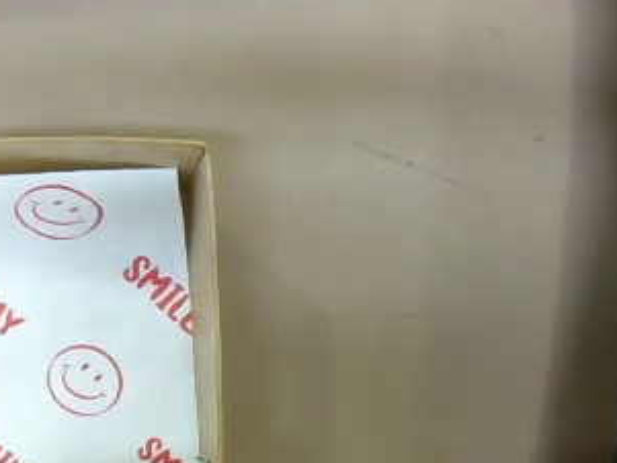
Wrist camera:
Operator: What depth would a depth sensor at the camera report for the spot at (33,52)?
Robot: about 5.8 inches
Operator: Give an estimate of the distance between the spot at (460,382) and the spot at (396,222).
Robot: about 1.5 inches
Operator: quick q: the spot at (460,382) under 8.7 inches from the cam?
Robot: yes
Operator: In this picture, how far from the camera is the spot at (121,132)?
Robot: about 6.0 inches
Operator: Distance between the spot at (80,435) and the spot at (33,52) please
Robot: about 3.3 inches
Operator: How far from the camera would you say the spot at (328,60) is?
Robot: about 5.9 inches
